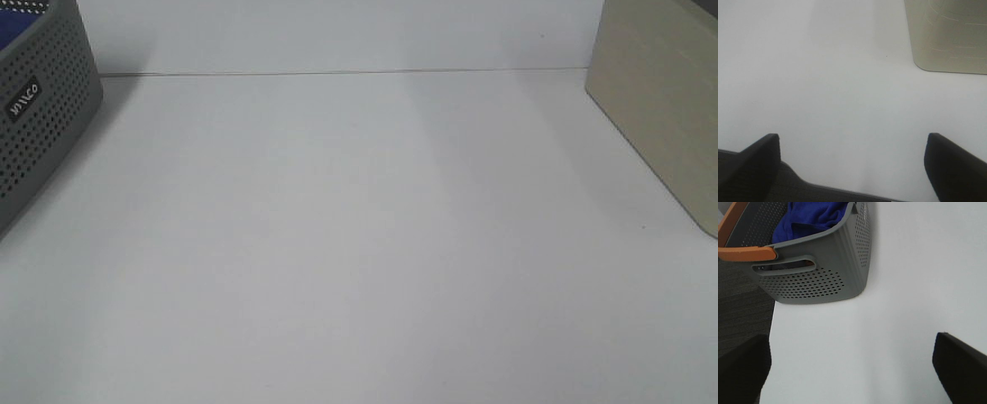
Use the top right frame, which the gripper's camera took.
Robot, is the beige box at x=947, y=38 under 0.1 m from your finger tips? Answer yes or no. no
